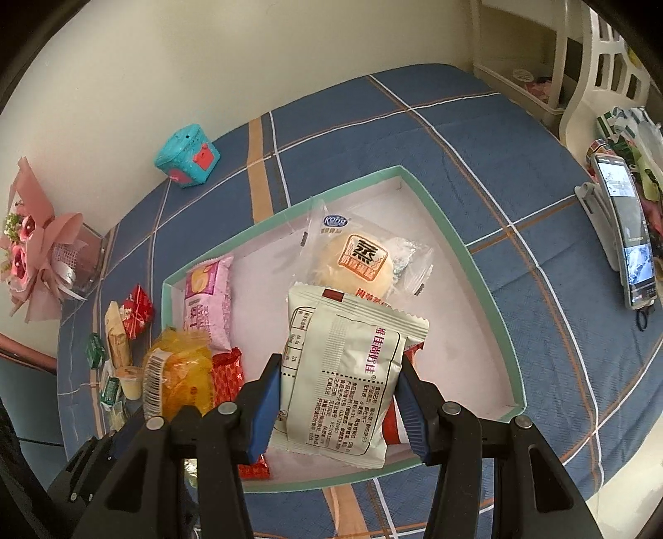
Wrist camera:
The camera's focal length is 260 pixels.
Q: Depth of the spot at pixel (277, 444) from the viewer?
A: Somewhere near 11 centimetres.
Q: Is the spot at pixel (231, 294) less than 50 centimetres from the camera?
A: yes
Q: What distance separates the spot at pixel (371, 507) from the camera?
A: Roughly 15 centimetres.
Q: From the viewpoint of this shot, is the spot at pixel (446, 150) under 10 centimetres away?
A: no
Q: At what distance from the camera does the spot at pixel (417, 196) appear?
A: Depth: 21 centimetres.
